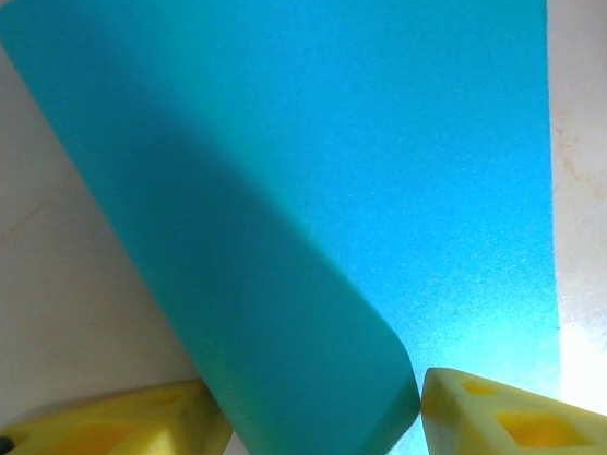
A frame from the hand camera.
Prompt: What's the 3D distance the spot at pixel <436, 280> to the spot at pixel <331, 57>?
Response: Approx. 2 inches.

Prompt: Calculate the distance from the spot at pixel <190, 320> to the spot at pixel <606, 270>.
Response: Approx. 5 inches.

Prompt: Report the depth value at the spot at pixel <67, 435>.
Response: Approx. 3 inches.

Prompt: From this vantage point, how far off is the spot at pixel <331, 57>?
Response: Approx. 3 inches.

